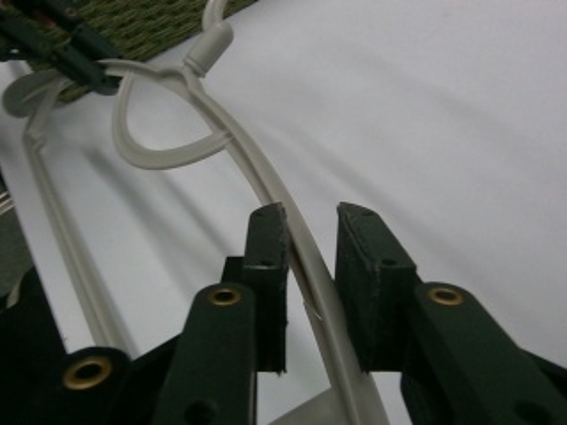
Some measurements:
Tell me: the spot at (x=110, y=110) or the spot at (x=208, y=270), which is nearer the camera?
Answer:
spot at (x=208, y=270)
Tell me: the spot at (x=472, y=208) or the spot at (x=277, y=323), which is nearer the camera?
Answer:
spot at (x=277, y=323)
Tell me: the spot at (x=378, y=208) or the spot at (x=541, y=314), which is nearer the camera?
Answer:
spot at (x=541, y=314)
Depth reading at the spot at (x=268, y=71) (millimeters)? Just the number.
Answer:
347
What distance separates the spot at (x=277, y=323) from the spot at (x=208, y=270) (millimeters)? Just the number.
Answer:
174
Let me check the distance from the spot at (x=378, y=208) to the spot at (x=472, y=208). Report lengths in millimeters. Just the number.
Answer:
55
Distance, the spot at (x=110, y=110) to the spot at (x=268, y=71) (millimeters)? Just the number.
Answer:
152
